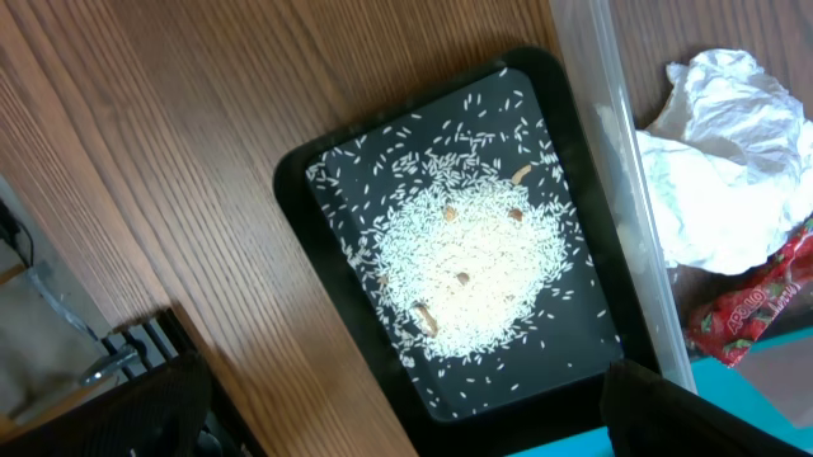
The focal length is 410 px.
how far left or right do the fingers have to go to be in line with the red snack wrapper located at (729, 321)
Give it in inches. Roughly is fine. Taken left-right from the claw, the red snack wrapper located at (729, 321) is located 8 inches to the right.
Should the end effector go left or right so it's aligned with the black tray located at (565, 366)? With respect to the fingers, the black tray located at (565, 366) is located on the right.
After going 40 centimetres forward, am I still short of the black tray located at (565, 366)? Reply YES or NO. NO.
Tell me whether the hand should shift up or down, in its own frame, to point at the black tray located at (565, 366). To aim directly at the black tray located at (565, 366), the end effector must shift, in its own frame, down.
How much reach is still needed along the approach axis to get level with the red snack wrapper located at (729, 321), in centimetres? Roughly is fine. Along where the gripper points, the separation between its tips and the red snack wrapper located at (729, 321) is 15 centimetres.
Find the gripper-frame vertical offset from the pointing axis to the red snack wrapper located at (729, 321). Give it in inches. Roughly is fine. The up/down offset of the red snack wrapper located at (729, 321) from the tool axis, in the gripper frame, is 4 inches down.
